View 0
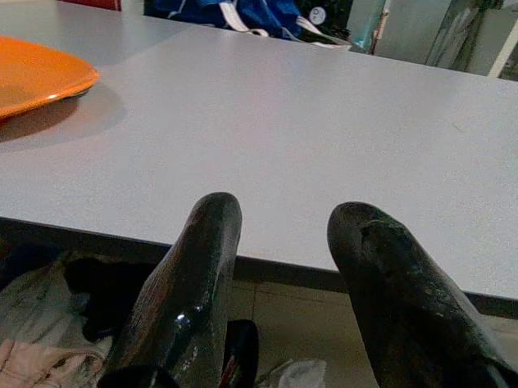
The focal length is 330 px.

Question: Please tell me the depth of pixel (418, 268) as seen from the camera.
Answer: From where the picture was taken, pixel (418, 268) is about 6.5 cm away.

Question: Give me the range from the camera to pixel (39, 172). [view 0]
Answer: Measured from the camera, pixel (39, 172) is 20.3 cm away.

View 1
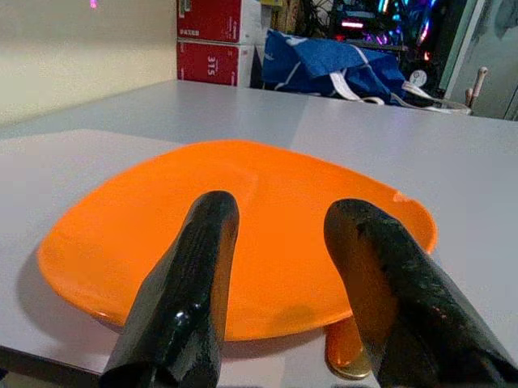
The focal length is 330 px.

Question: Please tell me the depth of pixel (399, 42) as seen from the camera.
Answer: From the viewpoint of this photo, pixel (399, 42) is 122.1 cm away.

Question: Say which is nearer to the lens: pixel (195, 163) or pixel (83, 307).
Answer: Between pixel (195, 163) and pixel (83, 307), the one more in the foreground is pixel (83, 307).

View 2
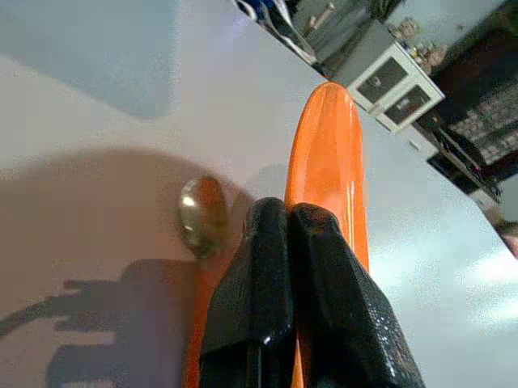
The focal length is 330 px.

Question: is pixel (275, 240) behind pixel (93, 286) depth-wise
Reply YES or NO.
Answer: NO

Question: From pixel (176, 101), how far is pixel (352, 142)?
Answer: The estimated distance from pixel (352, 142) to pixel (176, 101) is 17.4 cm.

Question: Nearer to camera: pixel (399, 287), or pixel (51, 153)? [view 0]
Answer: Of pixel (399, 287) and pixel (51, 153), the camera is closer to pixel (399, 287).

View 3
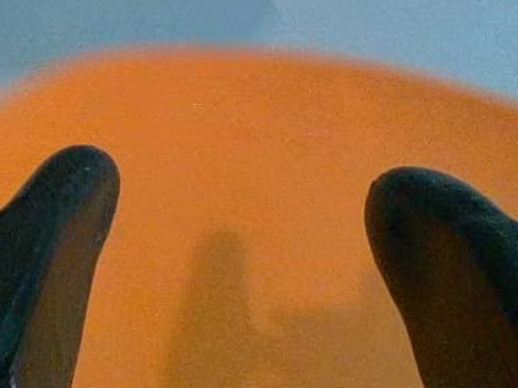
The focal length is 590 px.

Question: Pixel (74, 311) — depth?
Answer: Pixel (74, 311) has a depth from the camera of 8.0 cm.

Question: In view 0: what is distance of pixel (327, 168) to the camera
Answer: The camera depth at pixel (327, 168) is 25.8 cm.

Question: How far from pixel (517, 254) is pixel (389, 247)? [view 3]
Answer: The direct distance between pixel (389, 247) and pixel (517, 254) works out to 3.0 cm.

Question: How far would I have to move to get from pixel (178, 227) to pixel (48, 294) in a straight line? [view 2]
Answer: The real-world distance between pixel (178, 227) and pixel (48, 294) is approximately 8.1 cm.

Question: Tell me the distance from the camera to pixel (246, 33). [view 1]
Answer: Along the camera's viewing axis, pixel (246, 33) is 80.4 cm out.

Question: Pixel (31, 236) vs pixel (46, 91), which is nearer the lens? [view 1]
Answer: Weighing pixel (31, 236) against pixel (46, 91) for camera distance, the nearer is pixel (31, 236).

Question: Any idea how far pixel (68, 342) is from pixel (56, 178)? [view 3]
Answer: The segment joining pixel (68, 342) and pixel (56, 178) has a length of 2.5 cm.

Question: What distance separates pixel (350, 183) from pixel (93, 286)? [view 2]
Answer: A straight line from pixel (350, 183) to pixel (93, 286) would be 15.3 cm long.

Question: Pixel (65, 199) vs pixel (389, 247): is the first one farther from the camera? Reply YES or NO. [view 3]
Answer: NO

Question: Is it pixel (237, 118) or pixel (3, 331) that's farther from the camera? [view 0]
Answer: Checking pixel (237, 118) against pixel (3, 331), the farther from the camera turns out to be pixel (3, 331).

